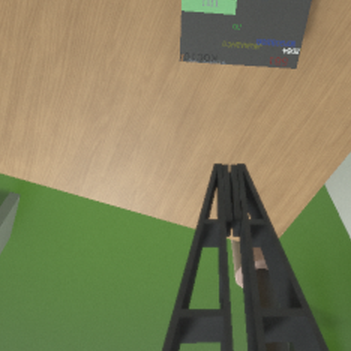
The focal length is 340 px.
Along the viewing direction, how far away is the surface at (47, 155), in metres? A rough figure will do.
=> around 0.50 metres
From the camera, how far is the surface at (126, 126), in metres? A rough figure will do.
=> around 0.46 metres
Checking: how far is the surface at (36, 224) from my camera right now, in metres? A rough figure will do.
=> around 1.97 metres
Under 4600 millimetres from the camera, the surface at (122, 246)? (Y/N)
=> Y
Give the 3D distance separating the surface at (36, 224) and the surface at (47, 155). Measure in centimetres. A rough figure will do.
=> around 159 centimetres
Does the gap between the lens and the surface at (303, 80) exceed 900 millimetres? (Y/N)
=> N
